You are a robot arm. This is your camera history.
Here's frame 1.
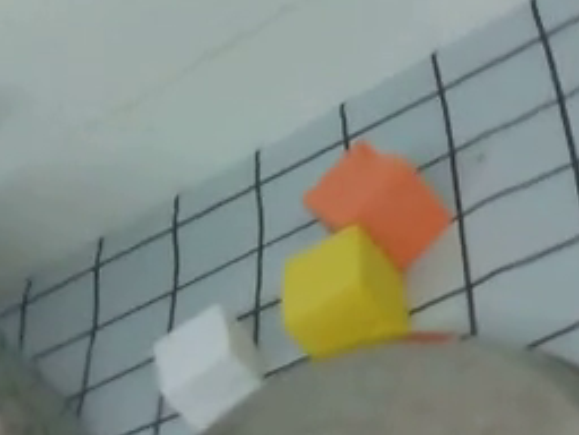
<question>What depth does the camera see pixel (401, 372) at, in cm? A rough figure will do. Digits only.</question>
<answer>48</answer>
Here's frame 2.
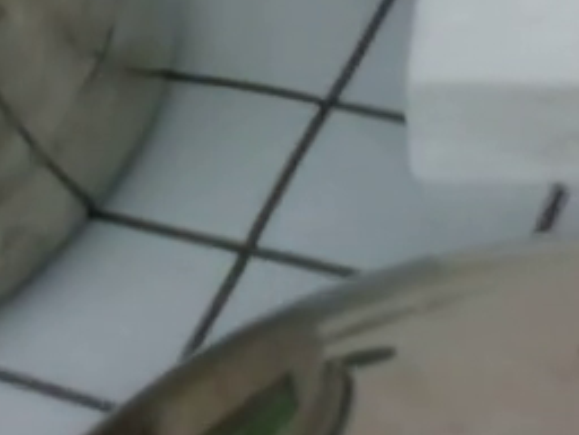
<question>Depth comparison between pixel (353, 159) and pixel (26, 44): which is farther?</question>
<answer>pixel (353, 159)</answer>
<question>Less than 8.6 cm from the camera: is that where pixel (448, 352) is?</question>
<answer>No</answer>
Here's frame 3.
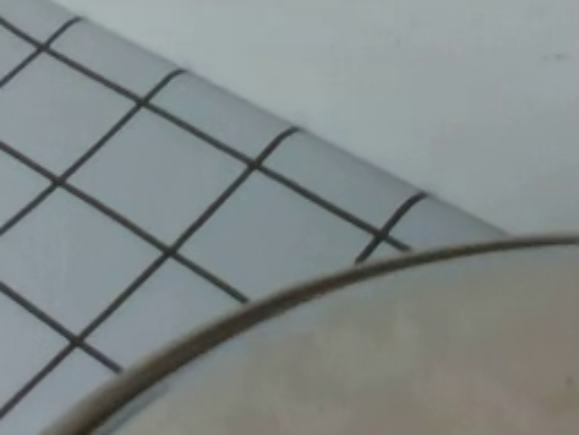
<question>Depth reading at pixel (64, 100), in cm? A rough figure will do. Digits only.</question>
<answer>47</answer>
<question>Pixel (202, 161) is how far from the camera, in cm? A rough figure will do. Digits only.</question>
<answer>44</answer>
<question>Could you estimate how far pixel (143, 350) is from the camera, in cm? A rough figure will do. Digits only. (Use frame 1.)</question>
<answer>62</answer>
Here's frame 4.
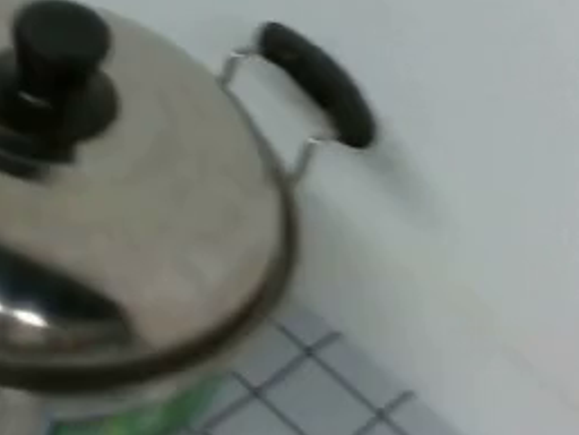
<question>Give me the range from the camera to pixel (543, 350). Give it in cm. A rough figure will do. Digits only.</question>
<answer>66</answer>
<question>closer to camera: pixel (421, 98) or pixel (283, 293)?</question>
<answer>pixel (283, 293)</answer>
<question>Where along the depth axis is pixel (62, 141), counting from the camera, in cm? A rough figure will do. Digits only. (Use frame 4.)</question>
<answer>49</answer>
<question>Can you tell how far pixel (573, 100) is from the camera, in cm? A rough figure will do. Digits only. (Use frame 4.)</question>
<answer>60</answer>
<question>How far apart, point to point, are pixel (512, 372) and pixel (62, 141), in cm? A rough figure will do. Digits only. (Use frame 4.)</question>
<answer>28</answer>
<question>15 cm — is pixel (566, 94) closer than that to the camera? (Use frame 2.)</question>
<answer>No</answer>
